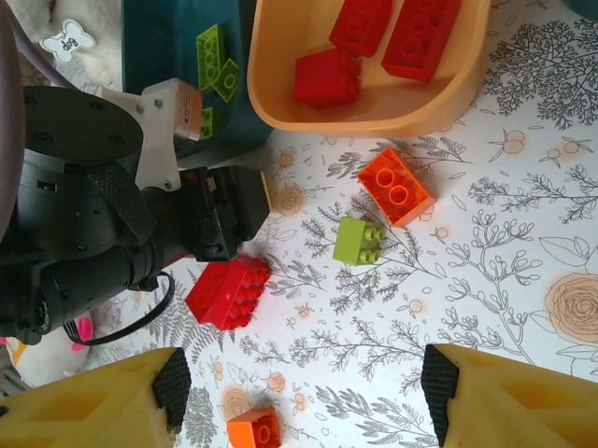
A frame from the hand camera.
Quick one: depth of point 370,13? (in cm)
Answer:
26.8
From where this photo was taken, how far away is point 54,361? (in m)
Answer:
0.434
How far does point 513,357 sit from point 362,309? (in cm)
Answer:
10.3
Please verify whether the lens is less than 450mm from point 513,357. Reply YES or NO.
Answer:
YES.
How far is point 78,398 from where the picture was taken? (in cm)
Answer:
6.9
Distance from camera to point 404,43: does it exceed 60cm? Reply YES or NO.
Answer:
NO.
